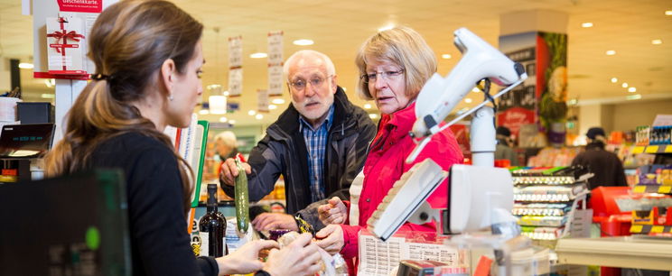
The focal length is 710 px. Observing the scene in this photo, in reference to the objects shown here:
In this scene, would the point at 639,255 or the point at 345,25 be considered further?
the point at 345,25

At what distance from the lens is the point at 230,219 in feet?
8.82

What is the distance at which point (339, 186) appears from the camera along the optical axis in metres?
3.47

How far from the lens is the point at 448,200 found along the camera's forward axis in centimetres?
146

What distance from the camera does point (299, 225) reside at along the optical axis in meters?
2.47

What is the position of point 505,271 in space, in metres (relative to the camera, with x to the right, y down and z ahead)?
(0.33, 0.26, 1.41)

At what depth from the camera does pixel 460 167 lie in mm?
1426

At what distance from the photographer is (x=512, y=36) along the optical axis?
9.59 meters

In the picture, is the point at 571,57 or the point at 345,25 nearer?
the point at 345,25

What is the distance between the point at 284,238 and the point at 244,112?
24153 millimetres

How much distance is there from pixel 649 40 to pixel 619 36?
86 cm

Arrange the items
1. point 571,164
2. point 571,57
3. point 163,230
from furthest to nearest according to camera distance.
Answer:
point 571,57 → point 571,164 → point 163,230

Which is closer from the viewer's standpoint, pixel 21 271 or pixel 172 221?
pixel 21 271

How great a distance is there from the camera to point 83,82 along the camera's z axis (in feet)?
9.23

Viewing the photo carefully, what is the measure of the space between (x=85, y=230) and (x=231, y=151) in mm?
10355

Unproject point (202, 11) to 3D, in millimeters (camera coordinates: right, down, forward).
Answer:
(-1767, -1683, 9453)

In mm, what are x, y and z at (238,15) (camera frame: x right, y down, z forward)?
(-1343, -1677, 9766)

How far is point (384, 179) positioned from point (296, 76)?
1.46 m

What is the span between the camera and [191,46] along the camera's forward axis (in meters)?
1.56

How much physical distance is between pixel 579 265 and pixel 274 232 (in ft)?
6.41

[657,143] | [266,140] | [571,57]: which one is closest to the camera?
[266,140]

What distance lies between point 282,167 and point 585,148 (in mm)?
6709

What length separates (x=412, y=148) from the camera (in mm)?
2217
